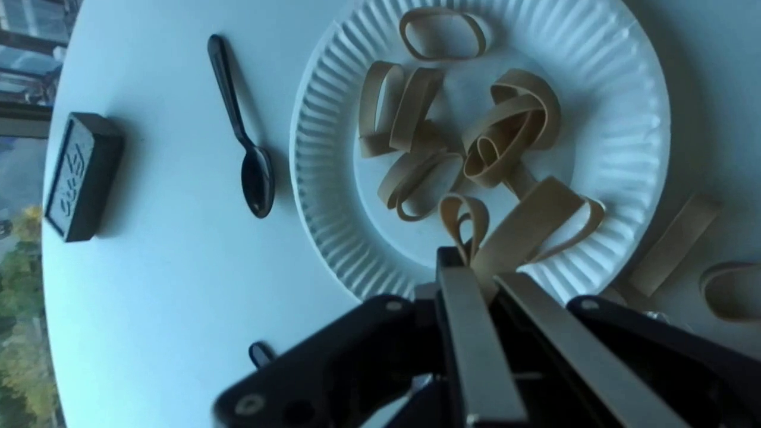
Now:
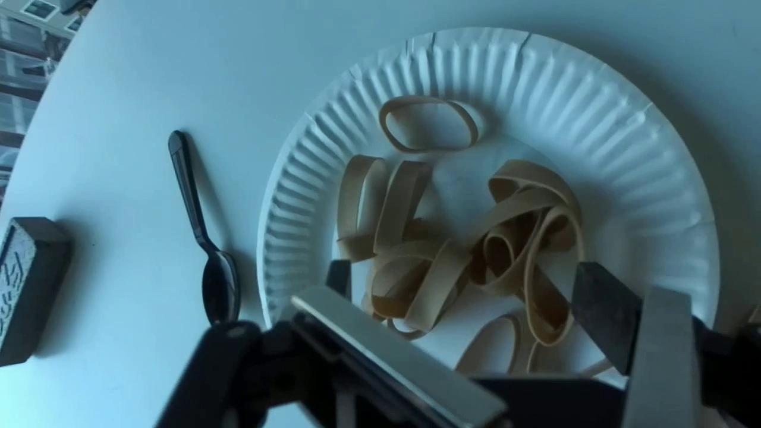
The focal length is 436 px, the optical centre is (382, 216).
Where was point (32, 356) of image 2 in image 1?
[94, 236]
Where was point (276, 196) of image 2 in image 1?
[306, 97]
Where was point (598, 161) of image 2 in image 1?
[586, 72]
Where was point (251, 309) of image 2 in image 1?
[284, 195]
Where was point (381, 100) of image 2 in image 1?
[402, 10]
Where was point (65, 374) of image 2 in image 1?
[125, 250]
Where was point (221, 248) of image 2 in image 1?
[257, 144]
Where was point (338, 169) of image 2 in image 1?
[360, 73]
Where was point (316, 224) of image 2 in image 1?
[340, 124]
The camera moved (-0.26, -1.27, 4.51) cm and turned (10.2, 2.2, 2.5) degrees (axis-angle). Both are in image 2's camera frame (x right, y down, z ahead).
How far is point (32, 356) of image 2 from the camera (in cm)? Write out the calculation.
Same point in image 1: (94, 236)
Lens distortion: small
Corrected for the turn = (94, 236) rotated by (-10.2, -2.2, -2.5) degrees = (64, 331)
Shift in x = 64 - 32 = 32 px
Pixels from centre = 64 - 382 = -318 px
Depth = (focal length * move right - pixels from centre * move ahead) / shift = (436 * (-0.26) - (-318) * 4.51) / 32 = (-113.36 - (-1434.18)) / 32 = 1320.82 / 32 = 41.3 cm
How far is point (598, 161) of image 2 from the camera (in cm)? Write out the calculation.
Same point in image 1: (586, 72)
Lens distortion: small
Corrected for the turn = (586, 72) rotated by (-10.2, -2.2, -2.5) degrees = (553, 148)
Shift in x = 553 - 598 = -45 px
Pixels from centre = 553 - 382 = 171 px
Depth = (focal length * move right - pixels from centre * move ahead) / shift = (436 * (-0.26) - 171 * 4.51) / (-45) = (-113.36 - 771.21) / (-45) = -884.57 / (-45) = 19.7 cm
